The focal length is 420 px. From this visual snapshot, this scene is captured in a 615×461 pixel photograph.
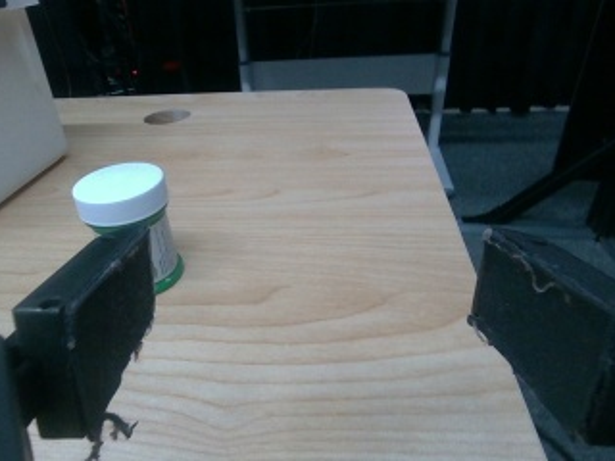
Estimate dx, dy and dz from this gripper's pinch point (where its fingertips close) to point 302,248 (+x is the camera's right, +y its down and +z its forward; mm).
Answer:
(-2, 4, 118)

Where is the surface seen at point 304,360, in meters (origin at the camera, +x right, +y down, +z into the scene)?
(-0.001, 0.052, 0.167)

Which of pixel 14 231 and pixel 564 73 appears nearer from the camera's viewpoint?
pixel 14 231

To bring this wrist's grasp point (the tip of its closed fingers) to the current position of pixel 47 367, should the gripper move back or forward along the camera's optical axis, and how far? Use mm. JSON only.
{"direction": "back", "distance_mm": 51}

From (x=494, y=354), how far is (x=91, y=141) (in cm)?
37.7

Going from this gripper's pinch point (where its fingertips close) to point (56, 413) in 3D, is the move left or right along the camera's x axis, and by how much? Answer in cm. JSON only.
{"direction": "left", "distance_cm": 4.0}

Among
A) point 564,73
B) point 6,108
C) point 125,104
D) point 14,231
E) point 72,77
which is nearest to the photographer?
point 14,231

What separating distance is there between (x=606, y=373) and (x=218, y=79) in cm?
194.6

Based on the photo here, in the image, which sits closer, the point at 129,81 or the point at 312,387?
the point at 312,387

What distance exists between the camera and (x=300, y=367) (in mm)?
164

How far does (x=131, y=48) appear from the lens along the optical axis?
1726mm

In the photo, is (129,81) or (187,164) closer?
(187,164)

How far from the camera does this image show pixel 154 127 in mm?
408

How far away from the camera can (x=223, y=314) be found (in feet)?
0.619

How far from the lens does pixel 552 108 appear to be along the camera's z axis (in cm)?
214.7

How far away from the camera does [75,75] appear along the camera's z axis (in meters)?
1.697

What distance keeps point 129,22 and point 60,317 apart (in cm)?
197.4

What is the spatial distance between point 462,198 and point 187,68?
126.1 centimetres

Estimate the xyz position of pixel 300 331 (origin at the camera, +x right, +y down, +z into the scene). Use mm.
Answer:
(-3, 43, 180)

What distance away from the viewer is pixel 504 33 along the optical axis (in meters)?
1.942

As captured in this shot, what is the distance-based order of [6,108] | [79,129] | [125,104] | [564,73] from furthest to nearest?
[564,73]
[125,104]
[79,129]
[6,108]

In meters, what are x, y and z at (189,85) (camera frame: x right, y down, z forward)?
(-0.534, -0.654, 1.840)

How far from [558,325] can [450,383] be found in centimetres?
9.3

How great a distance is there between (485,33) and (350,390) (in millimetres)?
2161

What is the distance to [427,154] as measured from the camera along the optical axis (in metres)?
0.331

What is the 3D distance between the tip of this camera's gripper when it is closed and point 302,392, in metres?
0.068

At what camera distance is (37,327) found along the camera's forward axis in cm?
6.0
